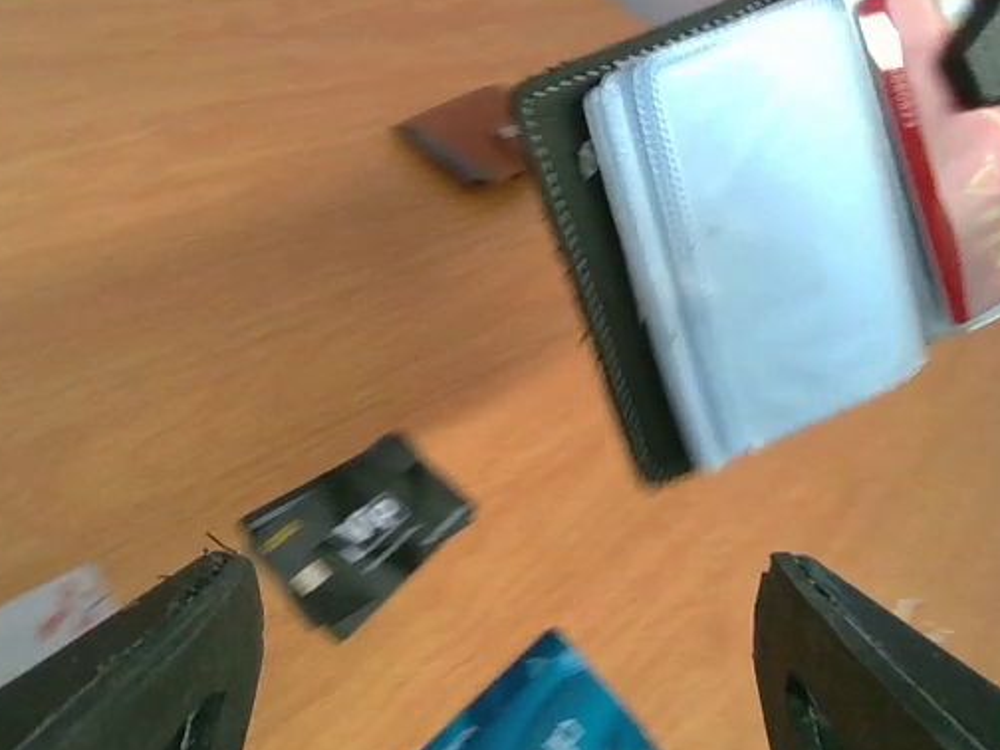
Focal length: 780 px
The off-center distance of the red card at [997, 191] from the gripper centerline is 11.7 centimeters to the right.
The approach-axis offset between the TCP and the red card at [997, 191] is 11.2 centimeters.
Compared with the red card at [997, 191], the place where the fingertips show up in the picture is lower.
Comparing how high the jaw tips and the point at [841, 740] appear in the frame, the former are higher.
